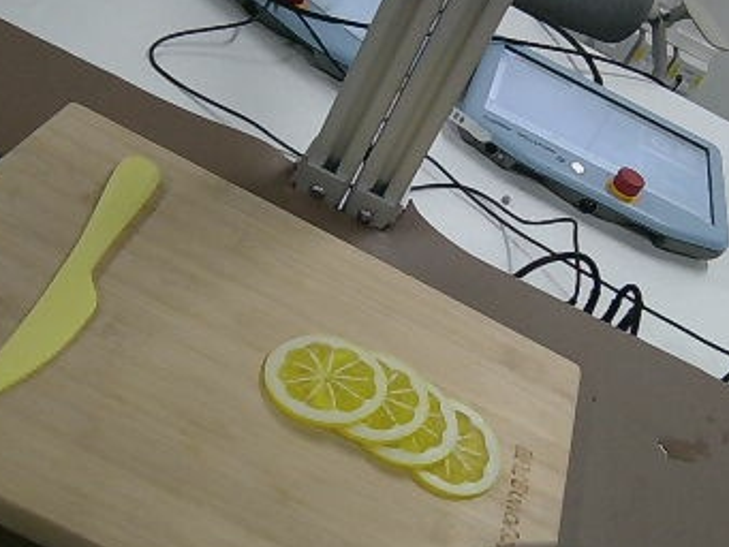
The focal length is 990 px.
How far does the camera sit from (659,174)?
99.8 centimetres

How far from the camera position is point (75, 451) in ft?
1.339

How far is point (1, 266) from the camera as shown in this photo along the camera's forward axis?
1.509ft

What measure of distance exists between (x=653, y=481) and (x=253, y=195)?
27.8 cm

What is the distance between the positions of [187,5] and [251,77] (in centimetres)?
11.0

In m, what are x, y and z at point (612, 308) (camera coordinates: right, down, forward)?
(0.187, 0.027, 0.735)

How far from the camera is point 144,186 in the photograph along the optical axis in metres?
0.525

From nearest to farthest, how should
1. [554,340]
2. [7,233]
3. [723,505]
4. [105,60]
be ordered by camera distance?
[7,233] < [723,505] < [554,340] < [105,60]

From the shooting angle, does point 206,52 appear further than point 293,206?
Yes

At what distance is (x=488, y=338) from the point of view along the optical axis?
21.90 inches

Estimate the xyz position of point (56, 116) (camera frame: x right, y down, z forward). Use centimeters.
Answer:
(-16.5, -8.5, 54.8)

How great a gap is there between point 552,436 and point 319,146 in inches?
8.49

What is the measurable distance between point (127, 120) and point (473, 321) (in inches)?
9.21

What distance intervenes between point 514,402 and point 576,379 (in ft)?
0.181

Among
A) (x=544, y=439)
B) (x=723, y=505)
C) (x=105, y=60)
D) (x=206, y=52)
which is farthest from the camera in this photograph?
(x=206, y=52)

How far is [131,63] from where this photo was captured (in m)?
0.824

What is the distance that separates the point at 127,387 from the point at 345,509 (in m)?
0.108

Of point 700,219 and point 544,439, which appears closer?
point 544,439

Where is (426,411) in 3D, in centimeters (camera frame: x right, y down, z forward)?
(3.0, 6.7, 48.0)

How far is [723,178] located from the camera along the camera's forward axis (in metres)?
1.040

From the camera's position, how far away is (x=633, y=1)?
77.57 inches

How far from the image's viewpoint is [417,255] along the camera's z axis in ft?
1.970

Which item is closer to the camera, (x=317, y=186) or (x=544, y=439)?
(x=544, y=439)
